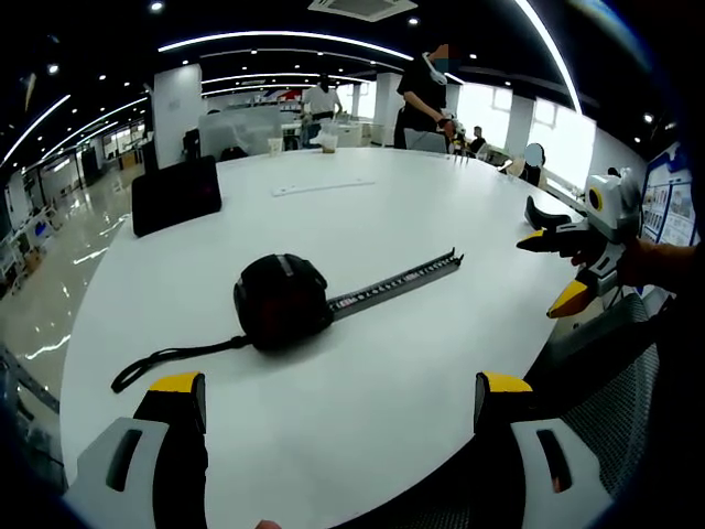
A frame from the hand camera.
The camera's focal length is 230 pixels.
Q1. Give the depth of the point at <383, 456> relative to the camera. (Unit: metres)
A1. around 0.147 meters

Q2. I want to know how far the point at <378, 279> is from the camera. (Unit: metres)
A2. around 0.322 meters

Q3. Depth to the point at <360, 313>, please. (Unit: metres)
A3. around 0.272 meters

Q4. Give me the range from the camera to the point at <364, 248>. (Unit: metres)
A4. around 0.383 meters

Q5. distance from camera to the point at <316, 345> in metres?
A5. around 0.234 meters

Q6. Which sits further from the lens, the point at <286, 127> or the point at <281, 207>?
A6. the point at <286, 127>

